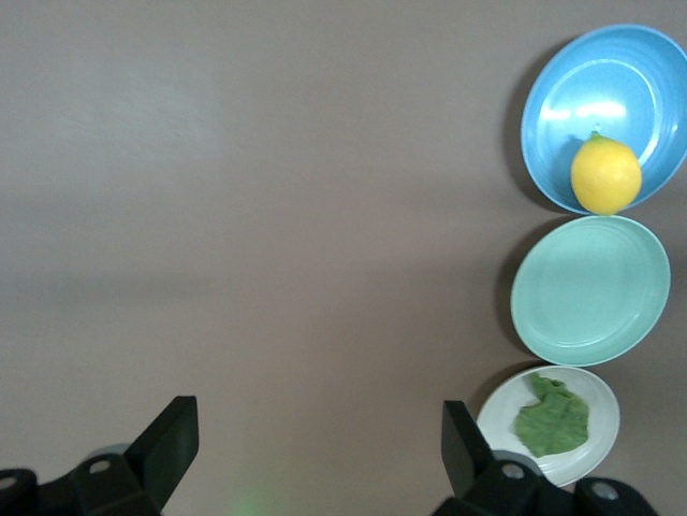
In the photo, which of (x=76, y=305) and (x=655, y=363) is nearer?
(x=76, y=305)

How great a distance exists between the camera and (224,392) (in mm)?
549

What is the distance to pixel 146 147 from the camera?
1.513 ft

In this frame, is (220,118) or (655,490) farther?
(655,490)

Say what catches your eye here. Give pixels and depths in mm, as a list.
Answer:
- lemon (605, 175): 429 mm
- lettuce (553, 421): 554 mm

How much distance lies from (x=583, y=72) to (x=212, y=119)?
41.2 cm

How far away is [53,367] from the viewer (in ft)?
1.74

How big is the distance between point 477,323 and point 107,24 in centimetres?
53.8

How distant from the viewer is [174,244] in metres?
0.49

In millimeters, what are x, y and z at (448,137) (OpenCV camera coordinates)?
(115, -142, 471)

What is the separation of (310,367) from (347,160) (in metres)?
0.27

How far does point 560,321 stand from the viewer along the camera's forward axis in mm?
535

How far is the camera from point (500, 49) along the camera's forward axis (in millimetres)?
448

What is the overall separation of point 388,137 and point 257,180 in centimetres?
15.6

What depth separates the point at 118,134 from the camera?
45.6cm

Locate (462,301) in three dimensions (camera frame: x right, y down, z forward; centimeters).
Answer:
(14.6, 4.9, 52.6)

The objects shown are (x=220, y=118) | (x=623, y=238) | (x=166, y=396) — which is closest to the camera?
(x=220, y=118)

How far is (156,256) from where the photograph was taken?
49.5 centimetres
